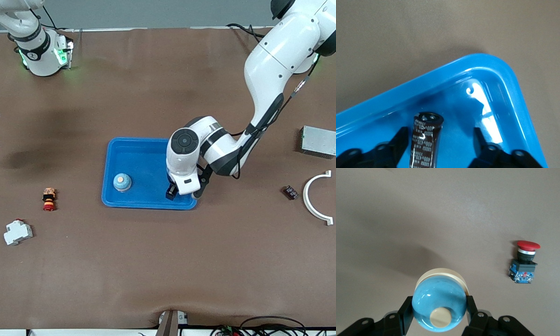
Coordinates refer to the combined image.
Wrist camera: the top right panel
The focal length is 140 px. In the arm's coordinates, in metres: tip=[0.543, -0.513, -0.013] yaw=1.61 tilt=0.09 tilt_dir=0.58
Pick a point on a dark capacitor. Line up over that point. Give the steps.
Dark capacitor: pixel (425, 138)
Going straight down, the gripper lands at: (440, 136)
Offset right in the picture ≈ -0.012 m
Offset up in the picture ≈ 0.019 m
Picture right, in the arm's axes = (cos(yaw), sin(yaw)) = (cos(1.61), sin(1.61)) = (-0.039, 0.999)
Picture up, in the arm's axes = (-sin(yaw), cos(yaw)) = (-0.999, -0.039)
Move = offset right · picture right + offset up · picture up = -0.012 · (-0.039, 0.999) + 0.019 · (-0.999, -0.039) = (-0.019, -0.013) m
Goal = tip + move = (0.543, -0.513) + (-0.019, -0.013) = (0.524, -0.526) m
Distance to move = √((-0.019)² + (-0.013)²) = 0.023 m
Lined up already (within 0.02 m)? 0.023 ≥ 0.02, so no
